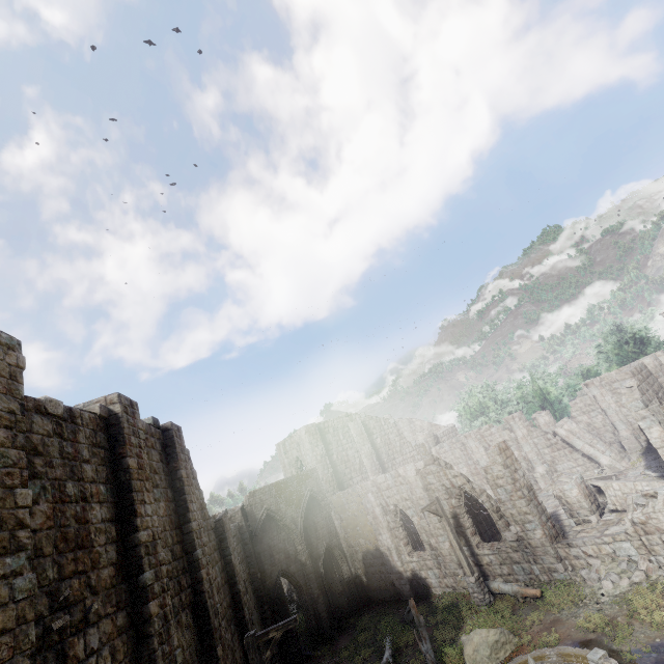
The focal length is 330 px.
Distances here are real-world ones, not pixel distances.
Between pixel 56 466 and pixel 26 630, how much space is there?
3111mm

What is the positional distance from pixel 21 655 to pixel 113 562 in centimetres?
349

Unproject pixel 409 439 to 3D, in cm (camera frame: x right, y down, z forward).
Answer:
(1033, 1435, 4438)

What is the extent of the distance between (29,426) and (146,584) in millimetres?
4887

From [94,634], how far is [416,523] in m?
17.7

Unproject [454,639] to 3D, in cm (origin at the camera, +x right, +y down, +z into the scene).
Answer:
(515, 1289, 1391)

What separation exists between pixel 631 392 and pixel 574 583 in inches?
425

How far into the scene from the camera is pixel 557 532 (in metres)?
15.1

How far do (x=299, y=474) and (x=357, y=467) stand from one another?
6115 millimetres

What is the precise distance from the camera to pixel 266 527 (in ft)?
74.4

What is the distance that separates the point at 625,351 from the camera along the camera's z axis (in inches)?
1272

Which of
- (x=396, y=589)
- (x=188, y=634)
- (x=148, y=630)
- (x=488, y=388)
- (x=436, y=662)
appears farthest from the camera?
(x=488, y=388)

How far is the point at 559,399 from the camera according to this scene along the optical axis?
35219 millimetres

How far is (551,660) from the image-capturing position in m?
9.75

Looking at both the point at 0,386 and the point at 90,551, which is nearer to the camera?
the point at 0,386

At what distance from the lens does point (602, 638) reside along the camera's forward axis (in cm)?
1008

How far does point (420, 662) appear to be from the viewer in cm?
1363

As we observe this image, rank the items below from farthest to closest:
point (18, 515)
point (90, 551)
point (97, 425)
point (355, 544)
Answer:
1. point (355, 544)
2. point (97, 425)
3. point (90, 551)
4. point (18, 515)

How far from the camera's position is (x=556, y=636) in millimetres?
10969

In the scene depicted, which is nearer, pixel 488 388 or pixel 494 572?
pixel 494 572

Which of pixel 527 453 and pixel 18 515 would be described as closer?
pixel 18 515

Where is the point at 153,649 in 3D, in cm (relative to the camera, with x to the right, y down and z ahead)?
(-424, 753, 786)

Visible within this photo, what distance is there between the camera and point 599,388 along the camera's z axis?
28.4 metres
